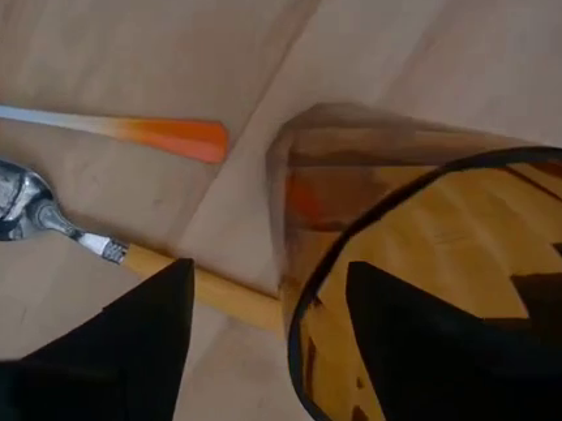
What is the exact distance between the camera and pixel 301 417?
27.2 centimetres

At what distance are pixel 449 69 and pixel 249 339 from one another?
17.0cm

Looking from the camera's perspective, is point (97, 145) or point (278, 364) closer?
point (97, 145)

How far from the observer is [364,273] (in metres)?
0.099

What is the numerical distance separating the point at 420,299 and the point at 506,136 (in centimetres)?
16.5

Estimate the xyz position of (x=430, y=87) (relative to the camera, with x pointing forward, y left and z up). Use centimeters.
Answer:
(19.8, -6.7, 5.6)

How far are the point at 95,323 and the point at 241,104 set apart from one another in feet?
0.444

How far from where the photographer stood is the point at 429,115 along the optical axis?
20.4 cm

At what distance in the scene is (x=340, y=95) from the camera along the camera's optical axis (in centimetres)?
19.1

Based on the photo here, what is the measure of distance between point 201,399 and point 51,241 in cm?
13.0

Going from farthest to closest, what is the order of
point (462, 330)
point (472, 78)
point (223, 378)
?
point (223, 378), point (472, 78), point (462, 330)

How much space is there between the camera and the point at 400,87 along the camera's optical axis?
195 mm

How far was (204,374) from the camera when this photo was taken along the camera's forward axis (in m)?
0.242

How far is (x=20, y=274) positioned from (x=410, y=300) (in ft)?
0.615

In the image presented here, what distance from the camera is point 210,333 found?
231 mm

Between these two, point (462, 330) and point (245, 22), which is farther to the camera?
point (245, 22)

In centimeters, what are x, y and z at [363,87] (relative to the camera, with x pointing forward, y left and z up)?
(19.2, -3.6, 5.5)

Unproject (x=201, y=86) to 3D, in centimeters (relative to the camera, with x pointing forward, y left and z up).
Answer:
(17.7, 3.4, 5.3)

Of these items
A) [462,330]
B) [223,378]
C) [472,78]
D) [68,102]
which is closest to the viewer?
[462,330]

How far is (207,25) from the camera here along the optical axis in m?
0.167

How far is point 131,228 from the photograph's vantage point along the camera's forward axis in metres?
0.196

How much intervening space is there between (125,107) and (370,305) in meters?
0.134

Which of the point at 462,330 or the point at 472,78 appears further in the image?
the point at 472,78
